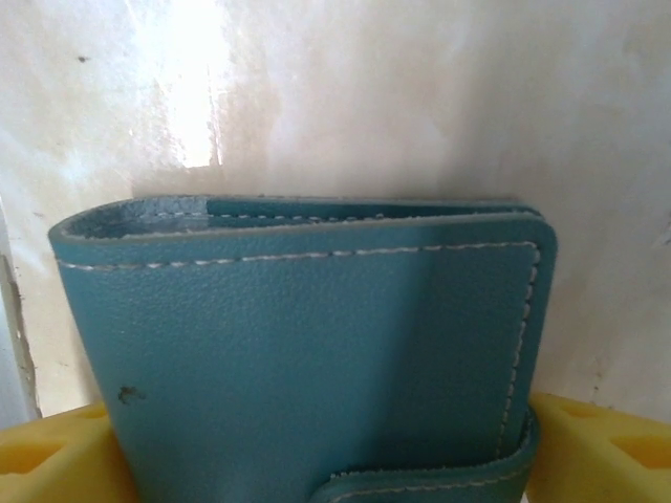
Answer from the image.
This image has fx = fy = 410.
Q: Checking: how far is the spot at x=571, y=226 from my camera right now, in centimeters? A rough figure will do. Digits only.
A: 7
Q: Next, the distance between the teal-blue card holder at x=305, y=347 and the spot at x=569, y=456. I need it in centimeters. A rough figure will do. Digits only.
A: 5
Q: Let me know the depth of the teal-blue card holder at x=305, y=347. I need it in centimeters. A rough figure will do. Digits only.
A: 6
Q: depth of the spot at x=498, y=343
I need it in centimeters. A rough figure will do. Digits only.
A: 6
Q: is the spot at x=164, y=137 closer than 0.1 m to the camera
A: yep
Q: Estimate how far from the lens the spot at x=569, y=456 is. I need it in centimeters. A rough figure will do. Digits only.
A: 7
